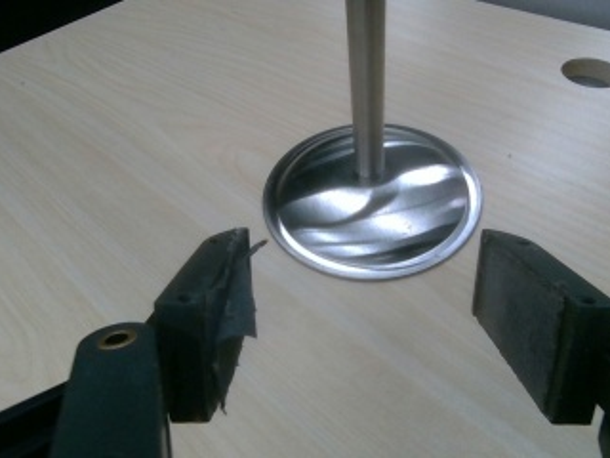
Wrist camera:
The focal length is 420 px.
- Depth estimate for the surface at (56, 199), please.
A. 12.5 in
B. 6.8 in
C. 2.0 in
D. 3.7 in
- A
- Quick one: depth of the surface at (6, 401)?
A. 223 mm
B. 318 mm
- A
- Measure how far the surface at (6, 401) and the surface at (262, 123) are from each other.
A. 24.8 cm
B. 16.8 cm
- A
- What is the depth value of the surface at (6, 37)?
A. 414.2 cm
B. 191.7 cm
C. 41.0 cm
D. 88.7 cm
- D
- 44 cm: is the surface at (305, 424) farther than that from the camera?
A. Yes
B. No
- B
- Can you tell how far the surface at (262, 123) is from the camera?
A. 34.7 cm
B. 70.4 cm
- A
